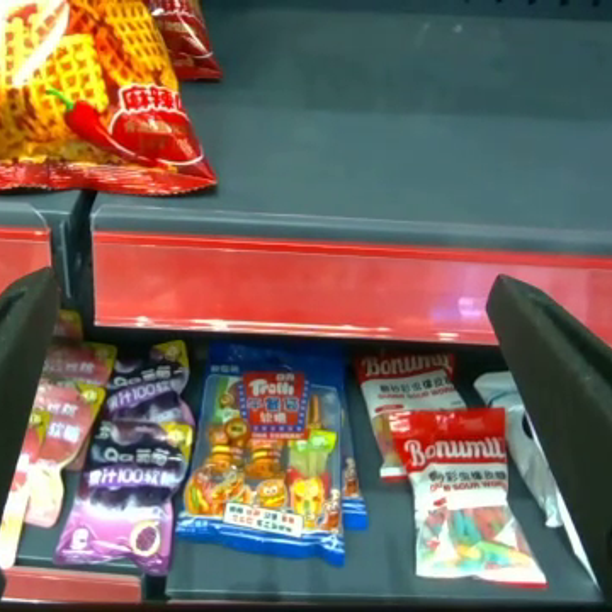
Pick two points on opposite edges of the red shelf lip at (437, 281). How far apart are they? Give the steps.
True span ≈ 3.5 cm
Opposite edges: (434, 341), (439, 248)
Span in pixels = sqrt((439 - 434)^2 + (341 - 248)^2) = 93 px
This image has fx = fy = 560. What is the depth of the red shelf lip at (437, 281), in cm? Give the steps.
Distance from the camera = focal length * true span / span in pixels = 560 * 3.5 / 93 = 21.1 cm
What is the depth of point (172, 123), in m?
0.209
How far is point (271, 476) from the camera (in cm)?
48.9
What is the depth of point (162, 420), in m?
0.540
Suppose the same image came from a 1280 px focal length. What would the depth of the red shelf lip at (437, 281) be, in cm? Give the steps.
Distance from the camera = focal length * true span / span in pixels = 1280 * 3.5 / 93 = 48.2 cm
